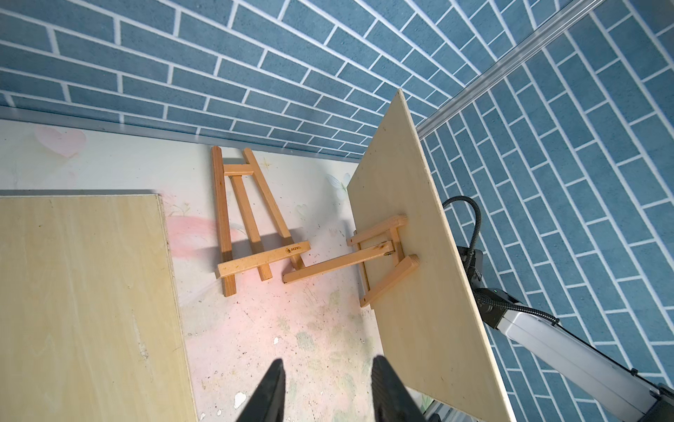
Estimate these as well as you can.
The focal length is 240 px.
**Question:** Left or right of the claw is the smaller easel at (387,248)? Answer in a sentence.
**Answer:** Measured against the claw, the smaller easel at (387,248) lies right.

**Question:** how far sideways is the board at (438,353) from the tool tip
A rough figure will do. Answer in a sentence.
**Answer:** Measured sideways from the fingers, the position of the board at (438,353) is 16 cm to the right.

**Question:** Robot self-check: advance 10 cm in gripper direction; still short of the board at (438,353)? True or false?
**Answer:** True.

**Question:** Would the smaller easel at (387,248) remain out ahead of the end effector after it moves 20 cm forward? True or false?
**Answer:** True.

